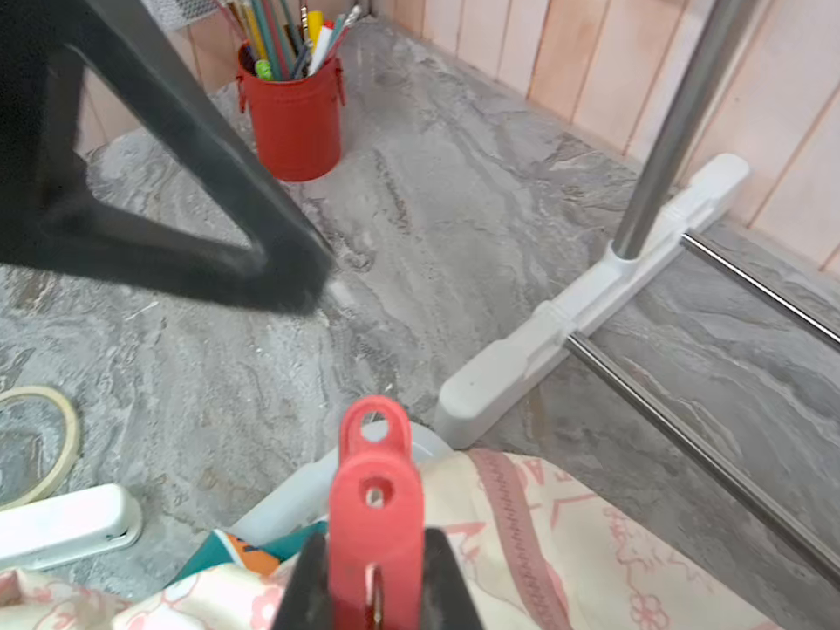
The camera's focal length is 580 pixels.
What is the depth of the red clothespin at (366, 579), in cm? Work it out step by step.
Real size ~ 1.2 cm
Opposite edges: (329, 579), (421, 580)
Size in pixels = sqrt((421 - 329)**2 + (580 - 579)**2) = 92 px
Depth = focal length * real size / size in pixels = 580 * 1.2 / 92 = 7.6 cm
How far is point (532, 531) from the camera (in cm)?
23.8
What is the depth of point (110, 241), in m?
0.125
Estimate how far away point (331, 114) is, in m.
0.583
